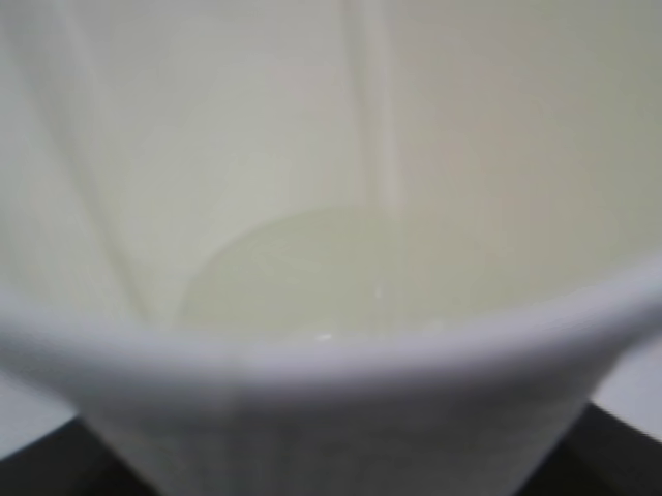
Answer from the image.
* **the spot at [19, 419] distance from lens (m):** 0.255
